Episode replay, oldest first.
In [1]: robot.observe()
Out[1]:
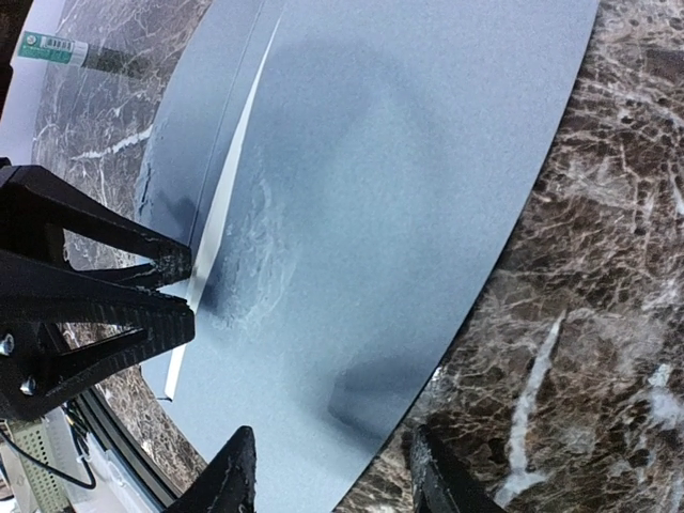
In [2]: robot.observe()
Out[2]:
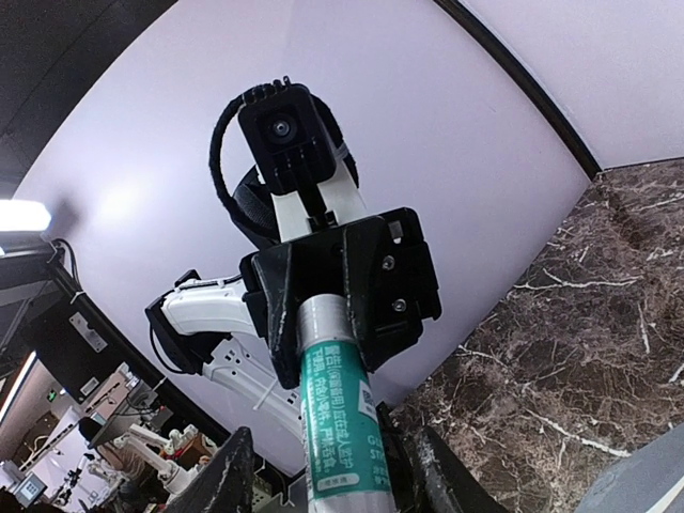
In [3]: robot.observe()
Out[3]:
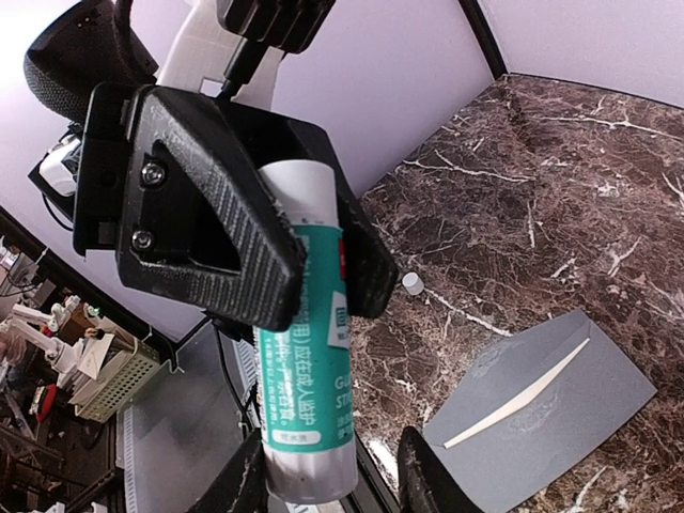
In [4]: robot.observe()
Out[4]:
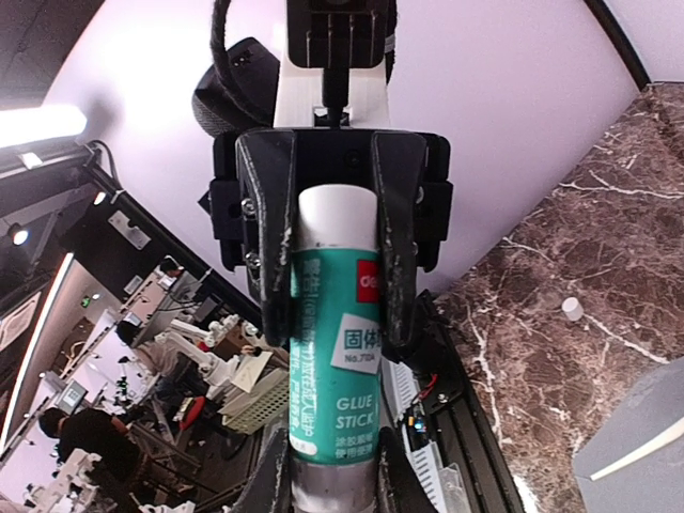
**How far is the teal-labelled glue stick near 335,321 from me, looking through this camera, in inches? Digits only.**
3.2

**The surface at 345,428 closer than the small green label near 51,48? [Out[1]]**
yep

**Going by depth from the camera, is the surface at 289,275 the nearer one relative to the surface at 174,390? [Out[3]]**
yep

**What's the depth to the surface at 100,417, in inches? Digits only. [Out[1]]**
10.0

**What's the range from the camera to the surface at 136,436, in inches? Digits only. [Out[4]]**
107.0

